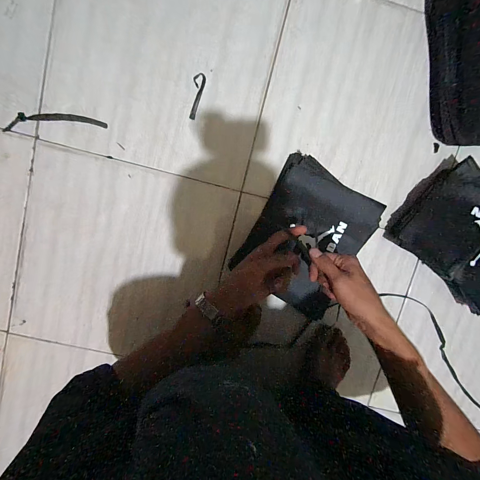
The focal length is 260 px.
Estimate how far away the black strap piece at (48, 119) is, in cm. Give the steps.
Endpoints: (2, 129), (107, 124)
Actual span ≈ 19.7 cm
Span in pixels = √((107 - 2)² + (129 - 124)²) = 105 px
Depth = focal length · actual span / span in pixels = 260 · 19.7 / 105 = 48.8 cm
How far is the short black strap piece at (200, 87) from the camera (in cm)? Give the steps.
Endpoints: (199, 72), (194, 119)
Actual span ≈ 8.9 cm
Span in pixels = √((199 - 194)² + (119 - 72)²) = 47 px
Depth = focal length · actual span / span in pixels = 260 · 8.9 / 47 = 49.2 cm
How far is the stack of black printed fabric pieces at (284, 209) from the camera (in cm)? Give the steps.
Endpoints: (348, 187), (279, 298)
Actual span ≈ 26.0 cm
Span in pixels = √((348 - 279)² + (298 - 187)²) = 131 px
Depth = focal length · actual span / span in pixels = 260 · 26.0 / 131 = 51.6 cm
